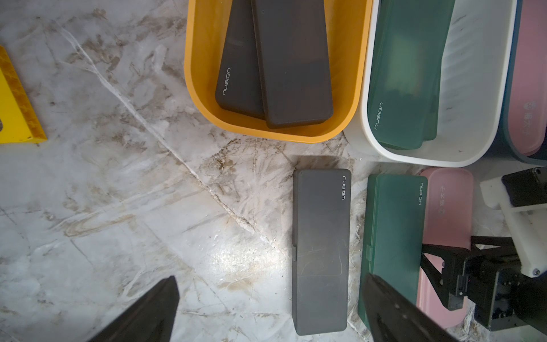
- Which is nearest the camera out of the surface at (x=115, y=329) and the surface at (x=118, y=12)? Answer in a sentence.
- The surface at (x=115, y=329) is closer to the camera.
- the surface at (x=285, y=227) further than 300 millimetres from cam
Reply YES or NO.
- NO
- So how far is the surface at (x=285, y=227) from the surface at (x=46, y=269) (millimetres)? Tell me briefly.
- approx 280 millimetres
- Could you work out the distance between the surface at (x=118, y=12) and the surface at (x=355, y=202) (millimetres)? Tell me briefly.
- Looks like 352 millimetres.
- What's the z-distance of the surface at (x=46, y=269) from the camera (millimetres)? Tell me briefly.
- Somewhere near 218 millimetres.
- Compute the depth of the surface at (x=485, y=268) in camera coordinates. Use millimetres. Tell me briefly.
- About 189 millimetres.
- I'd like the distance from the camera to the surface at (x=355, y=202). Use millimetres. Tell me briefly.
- 265 millimetres from the camera.
